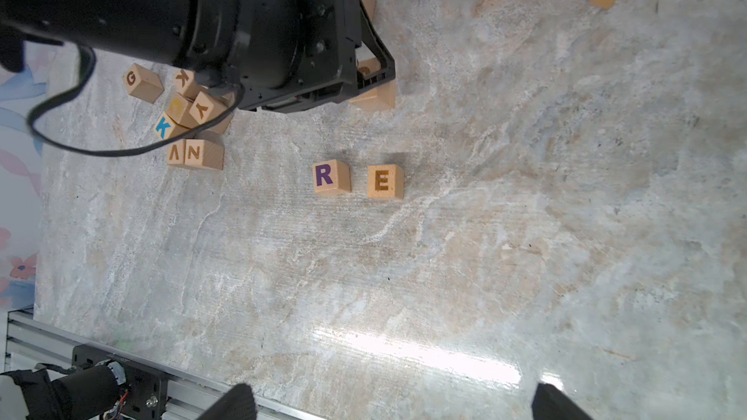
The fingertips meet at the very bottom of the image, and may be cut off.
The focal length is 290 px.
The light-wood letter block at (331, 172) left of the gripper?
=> yes
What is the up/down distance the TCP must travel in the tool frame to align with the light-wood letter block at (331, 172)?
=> up 0.4 centimeters
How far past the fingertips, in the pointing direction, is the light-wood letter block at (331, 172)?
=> 23.4 centimeters
